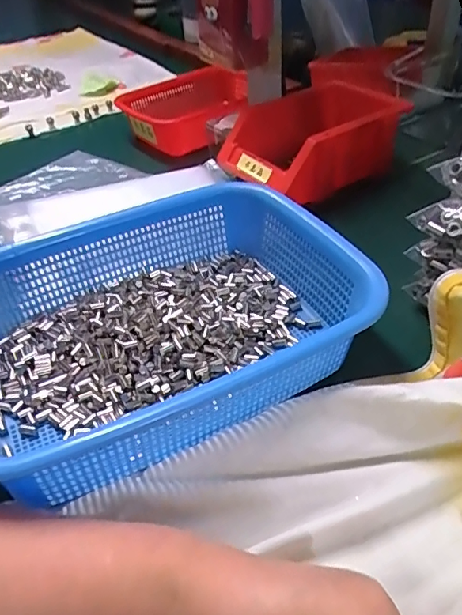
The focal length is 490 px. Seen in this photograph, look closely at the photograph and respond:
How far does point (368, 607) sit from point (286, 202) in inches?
11.70

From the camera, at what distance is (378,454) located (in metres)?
0.294

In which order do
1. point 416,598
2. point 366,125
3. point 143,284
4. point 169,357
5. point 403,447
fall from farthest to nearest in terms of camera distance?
point 366,125 > point 143,284 > point 169,357 > point 403,447 > point 416,598

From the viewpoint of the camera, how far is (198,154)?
68.0 centimetres

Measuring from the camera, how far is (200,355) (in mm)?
360

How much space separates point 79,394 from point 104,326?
0.188 feet

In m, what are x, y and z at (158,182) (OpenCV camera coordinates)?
(-0.086, -0.150, 0.581)

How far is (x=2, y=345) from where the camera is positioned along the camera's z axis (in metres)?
0.380

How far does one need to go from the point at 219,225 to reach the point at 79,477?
0.252m

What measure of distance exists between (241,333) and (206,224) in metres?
0.115

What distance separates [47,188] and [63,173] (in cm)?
3.1

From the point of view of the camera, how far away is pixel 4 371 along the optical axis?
362 millimetres

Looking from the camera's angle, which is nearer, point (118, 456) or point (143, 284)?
point (118, 456)

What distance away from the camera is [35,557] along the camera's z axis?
0.215m

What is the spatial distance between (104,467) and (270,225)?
25.0cm

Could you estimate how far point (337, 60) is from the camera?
73.5 cm

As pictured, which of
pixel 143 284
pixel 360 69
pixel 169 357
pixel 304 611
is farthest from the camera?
pixel 360 69

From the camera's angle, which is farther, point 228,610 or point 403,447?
point 403,447

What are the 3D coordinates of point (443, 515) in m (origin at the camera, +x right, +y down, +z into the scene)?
(0.121, 0.118, 0.277)

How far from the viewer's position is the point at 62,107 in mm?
803

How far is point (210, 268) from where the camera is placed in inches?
17.17

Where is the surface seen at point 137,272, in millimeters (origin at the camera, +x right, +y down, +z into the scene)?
(-82, -31, 428)
